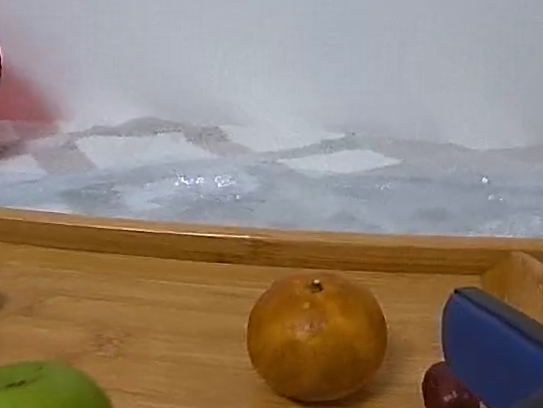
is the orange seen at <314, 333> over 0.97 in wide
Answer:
Yes
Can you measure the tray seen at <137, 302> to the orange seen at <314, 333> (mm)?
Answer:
They're about 118 mm apart.
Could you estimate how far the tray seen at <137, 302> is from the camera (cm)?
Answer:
35.0 cm from the camera.
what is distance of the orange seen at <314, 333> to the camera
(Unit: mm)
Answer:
The camera is 259 mm from the orange seen at <314, 333>.
